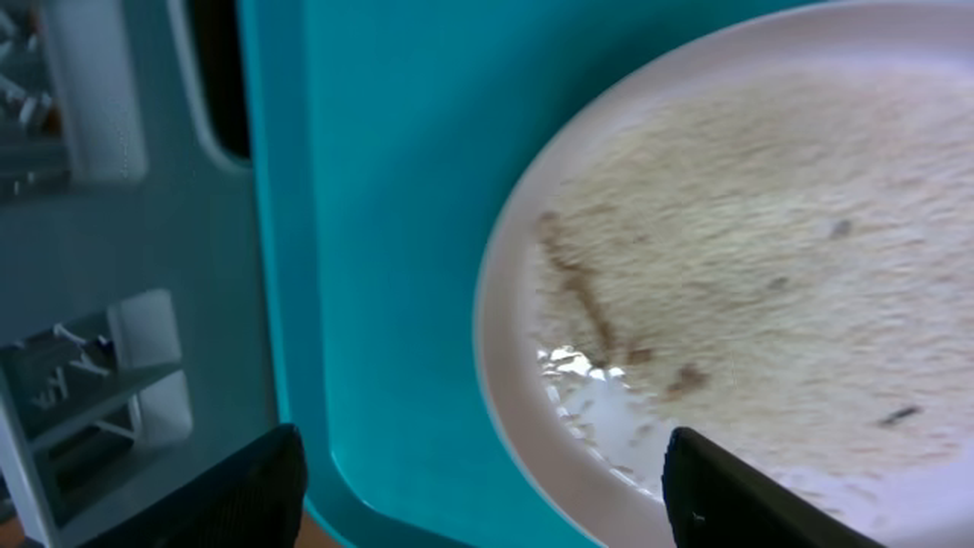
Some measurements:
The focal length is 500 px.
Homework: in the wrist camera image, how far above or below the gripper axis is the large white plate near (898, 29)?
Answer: Up 7.5 centimeters.
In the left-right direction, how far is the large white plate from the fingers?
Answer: Right 9.7 centimeters.
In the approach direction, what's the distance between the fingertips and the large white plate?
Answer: Around 5.6 centimeters.
